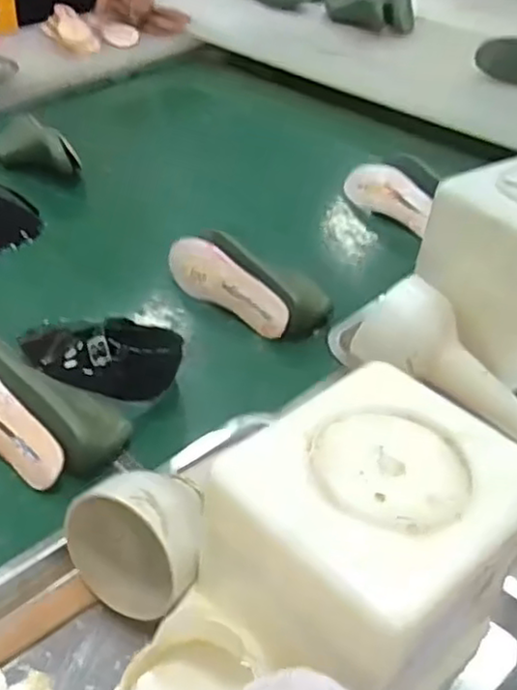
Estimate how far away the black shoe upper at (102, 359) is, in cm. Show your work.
Edges: (20, 337), (175, 377)
Real span ~ 15.5 cm
Span in the image = sqrt((175 - 20)**2 + (377 - 337)**2) = 160 px
Focal length ~ 690 px
Depth = focal length * real span / span in the image = 690 * 15.5 / 160 = 66.8 cm
